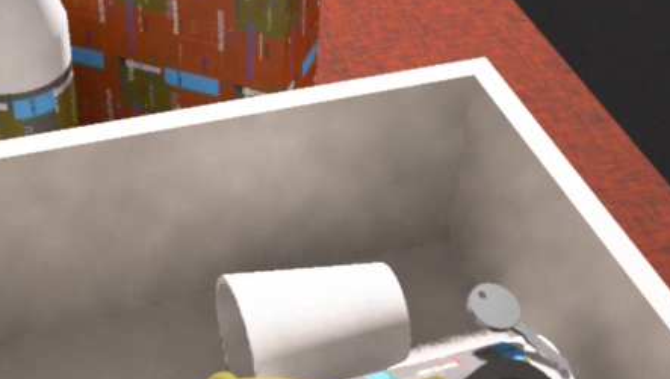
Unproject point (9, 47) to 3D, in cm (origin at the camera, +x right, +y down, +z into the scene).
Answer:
(-15.6, -6.8, 56.6)

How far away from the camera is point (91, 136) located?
1.811ft

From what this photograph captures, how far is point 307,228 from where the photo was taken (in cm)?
63.7

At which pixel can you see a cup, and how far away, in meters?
(313, 323), 0.545 meters

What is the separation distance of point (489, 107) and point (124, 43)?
20.2cm

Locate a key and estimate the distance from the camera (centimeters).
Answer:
(505, 317), 52.8 centimeters

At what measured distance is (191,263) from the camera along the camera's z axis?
62.3cm

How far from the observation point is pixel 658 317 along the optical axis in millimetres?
485

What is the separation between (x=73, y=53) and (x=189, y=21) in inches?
3.21

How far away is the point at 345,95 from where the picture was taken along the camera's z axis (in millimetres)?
587

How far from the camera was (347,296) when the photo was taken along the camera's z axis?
1.827 ft

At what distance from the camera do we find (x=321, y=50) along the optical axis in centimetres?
82.9

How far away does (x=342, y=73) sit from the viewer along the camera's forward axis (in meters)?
0.809

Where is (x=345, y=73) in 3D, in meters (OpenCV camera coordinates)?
(0.007, -0.079, 0.809)
